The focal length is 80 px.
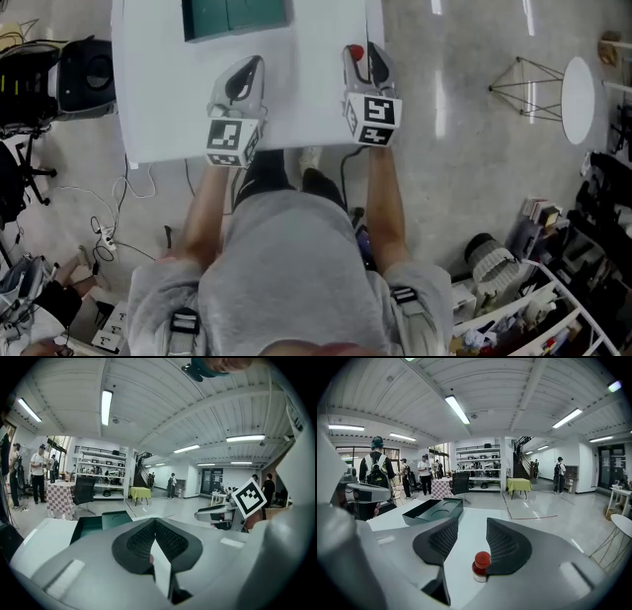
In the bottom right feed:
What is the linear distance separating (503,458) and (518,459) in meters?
3.131

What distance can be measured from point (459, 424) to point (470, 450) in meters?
1.204

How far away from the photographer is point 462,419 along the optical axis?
5.948 feet

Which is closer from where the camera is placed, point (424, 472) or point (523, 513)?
point (523, 513)

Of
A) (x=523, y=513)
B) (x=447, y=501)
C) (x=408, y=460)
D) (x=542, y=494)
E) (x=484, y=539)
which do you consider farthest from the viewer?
(x=408, y=460)

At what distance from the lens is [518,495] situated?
2.749 meters

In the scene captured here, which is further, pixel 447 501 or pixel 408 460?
pixel 408 460

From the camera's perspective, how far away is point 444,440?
377.1cm

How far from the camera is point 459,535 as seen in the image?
0.280 meters

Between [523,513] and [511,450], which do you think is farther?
[511,450]

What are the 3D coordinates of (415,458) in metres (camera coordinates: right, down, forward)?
(-3.878, -1.714, 4.209)

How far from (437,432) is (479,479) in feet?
9.862

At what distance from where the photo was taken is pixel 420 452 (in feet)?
14.638

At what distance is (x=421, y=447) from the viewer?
414.5 centimetres

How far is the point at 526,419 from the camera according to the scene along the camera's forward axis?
2047 millimetres

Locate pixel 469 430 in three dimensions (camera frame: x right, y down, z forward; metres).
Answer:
(-0.224, -2.423, 3.098)

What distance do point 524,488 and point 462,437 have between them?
3645mm

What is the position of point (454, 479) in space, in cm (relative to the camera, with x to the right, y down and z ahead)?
(-50.2, -11.6, 190.4)

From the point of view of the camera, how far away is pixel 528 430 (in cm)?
274.5

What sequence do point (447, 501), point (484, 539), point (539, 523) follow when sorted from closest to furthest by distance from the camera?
point (484, 539), point (447, 501), point (539, 523)

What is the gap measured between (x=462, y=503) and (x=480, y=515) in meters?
0.130

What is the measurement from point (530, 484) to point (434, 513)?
2748mm

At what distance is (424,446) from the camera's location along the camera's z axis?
408.7 centimetres
